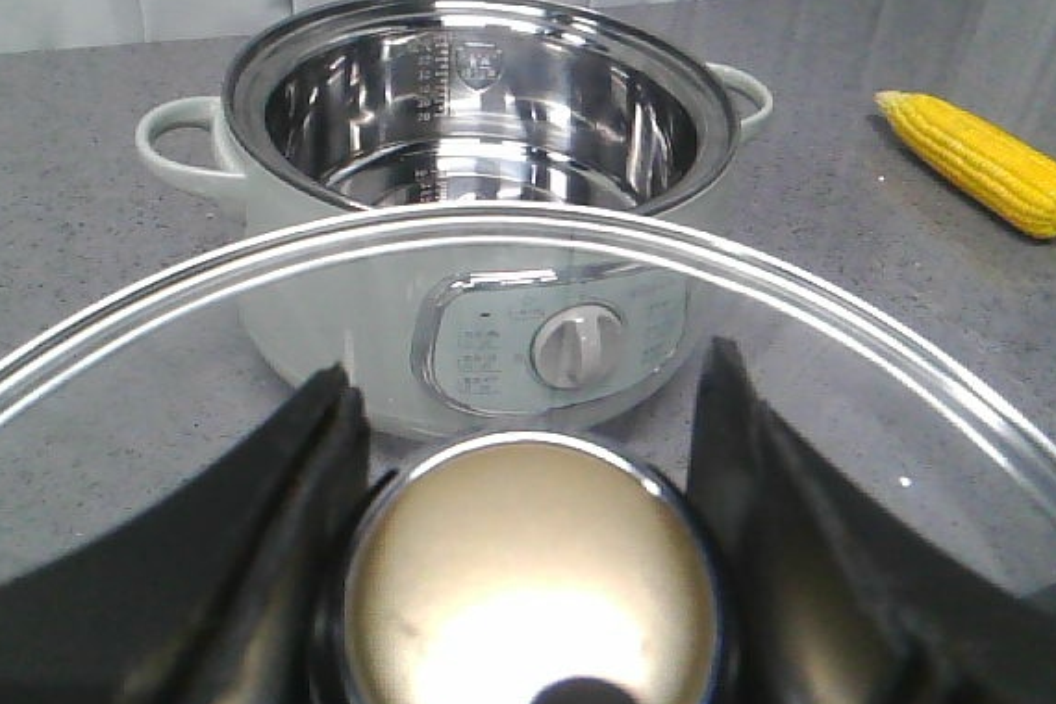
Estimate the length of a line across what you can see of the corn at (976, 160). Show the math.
Actual size ≈ 4.8 cm
Endpoints: (960, 186), (998, 129)
Size in the image = √((998 - 960)² + (186 - 129)²) = 69 px
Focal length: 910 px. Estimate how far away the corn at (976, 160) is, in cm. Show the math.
Distance = focal length · actual size / size in the image = 910 · 4.8 / 69 = 63.3 cm
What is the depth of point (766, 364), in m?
0.484
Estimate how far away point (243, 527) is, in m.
0.080
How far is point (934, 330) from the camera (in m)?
0.525
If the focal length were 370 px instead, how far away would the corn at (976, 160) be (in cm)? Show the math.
Distance = focal length · actual size / size in the image = 370 · 4.8 / 69 = 25.7 cm
